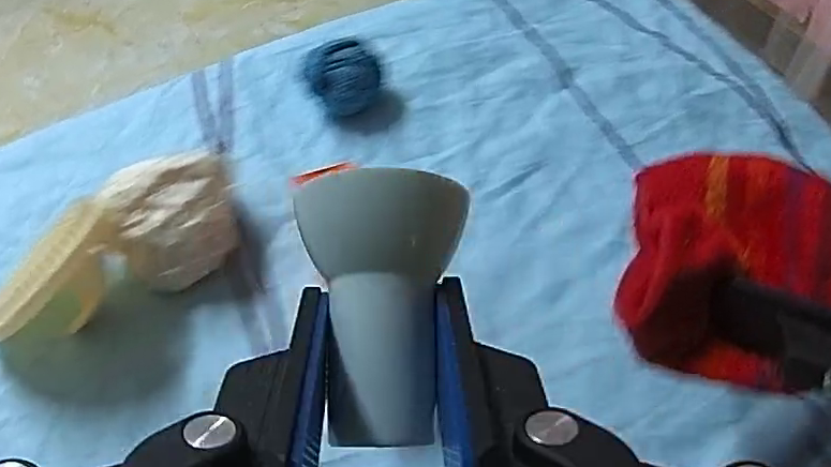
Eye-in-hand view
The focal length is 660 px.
If you guide a person sharing the camera's view toward the crumpled beige wad by clock directions, with 12 straight ahead, is it closer to 3 o'clock or 9 o'clock?
9 o'clock
If this photo were printed on thin paper and viewed from the front, which side would the pale yellow lid be on, right or left?
left
If a tool must reach the pale yellow lid from the side facing the blue ball, is that left or right, from the camera's view?
right
Suppose the crumpled beige wad gets packed so it sits right over the grey funnel-shaped cup. In the photo, does the crumpled beige wad move right or left?
right
